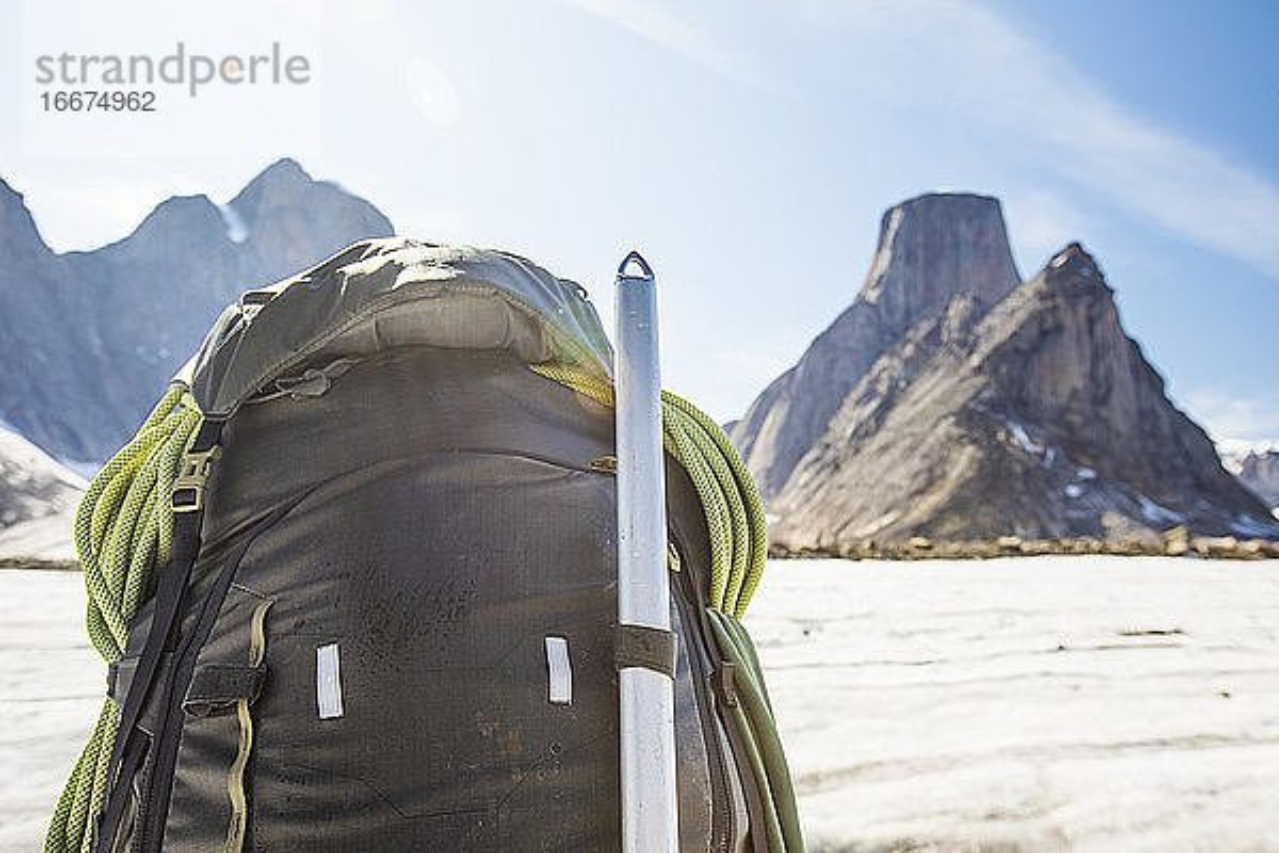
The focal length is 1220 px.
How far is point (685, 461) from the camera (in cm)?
89.3
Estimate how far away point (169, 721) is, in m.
0.734
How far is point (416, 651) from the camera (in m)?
0.720
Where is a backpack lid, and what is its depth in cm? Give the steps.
Position in the image: (397, 318)
Edges: (205, 340), (585, 297)
Size in pixels = sqrt((585 - 205)^2 + (340 - 297)^2) = 382 px
Real size ≈ 25.0 cm
Distance from the camera = focal length * real size / size in pixels = 1220 * 25.0 / 382 = 79.8 cm
